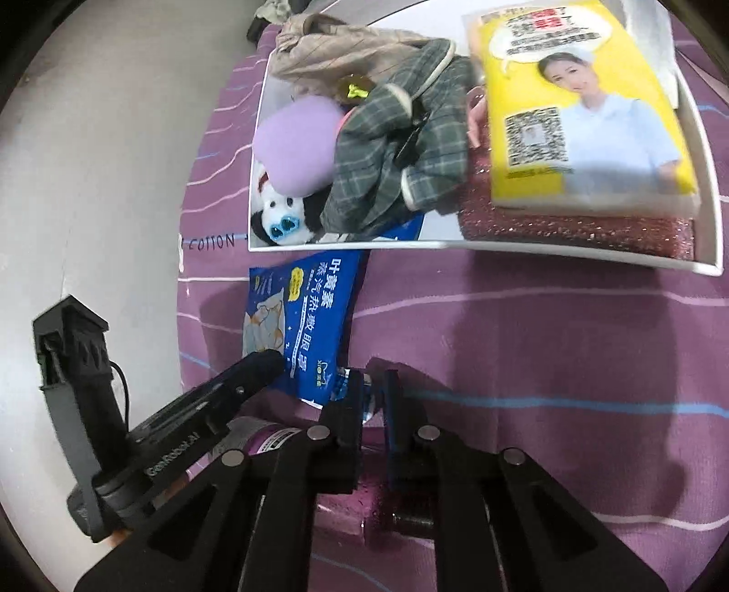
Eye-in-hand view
- Find out if the glittery pink sponge at pixel 570,228 is farther than 1in from the camera
Options: Yes | No
- Yes
- How far is the glittery pink sponge at pixel 570,228 away from the surface at 320,137 in inches? A rough figure will do.
- 5in.
- Find the distance between the surface at 141,316 and the camera.
Options: 14in | 24in
- 14in
- How far is the surface at 327,185 away from the surface at 337,212 in inches? A rough figure will do.
- 2in.
- Depth to the surface at 320,137, please.
Options: 5in | 14in | 9in
- 5in
